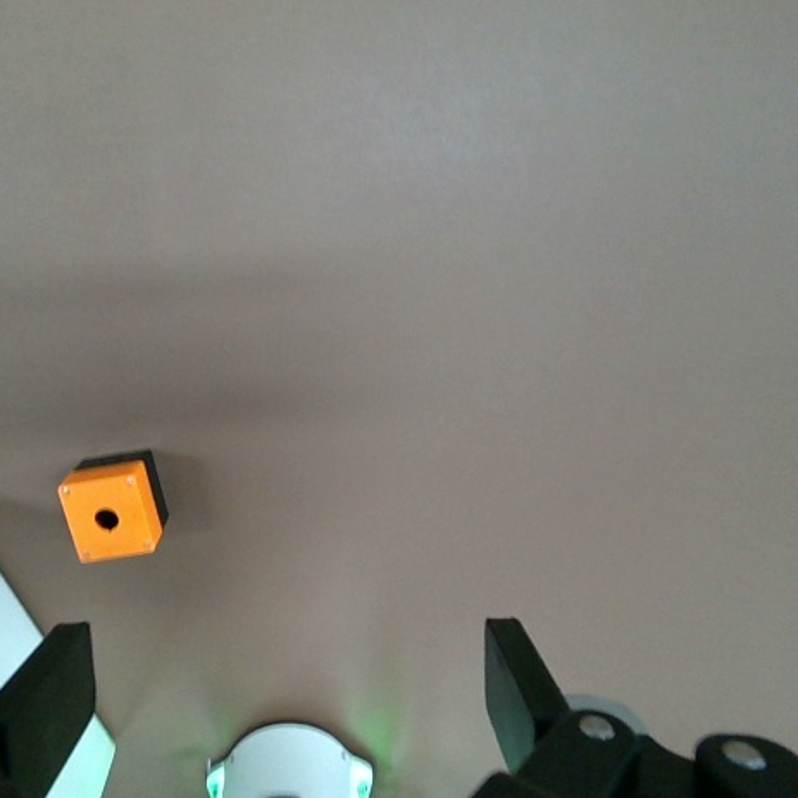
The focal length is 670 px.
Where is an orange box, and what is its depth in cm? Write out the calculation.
Position in the image: (112, 500)
Edge pixels: (106, 458), (121, 555)
Size in the image = sqrt((121 - 106)^2 + (555 - 458)^2) = 98 px
Physical size ≈ 9.2 cm
Depth = focal length * physical size / size in the image = 670 * 9.2 / 98 = 62.9 cm
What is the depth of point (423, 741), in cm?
76.4
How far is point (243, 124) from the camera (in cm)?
56.3
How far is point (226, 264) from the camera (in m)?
0.598
